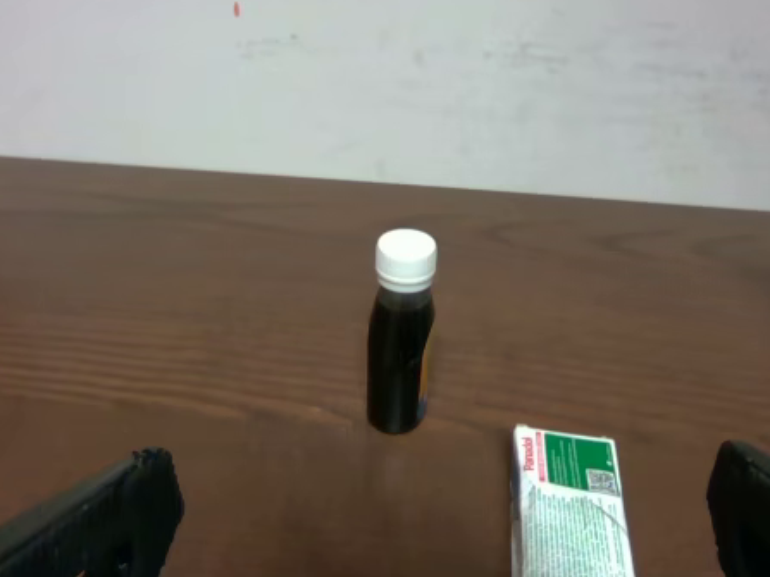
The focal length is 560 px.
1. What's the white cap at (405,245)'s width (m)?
Around 0.028 m.
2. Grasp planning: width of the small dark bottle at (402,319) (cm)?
Around 3.1 cm.
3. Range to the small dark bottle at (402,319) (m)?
Around 0.280 m.
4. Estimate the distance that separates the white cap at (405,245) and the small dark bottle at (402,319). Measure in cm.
Around 3.8 cm.
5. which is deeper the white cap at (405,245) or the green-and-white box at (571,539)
The white cap.
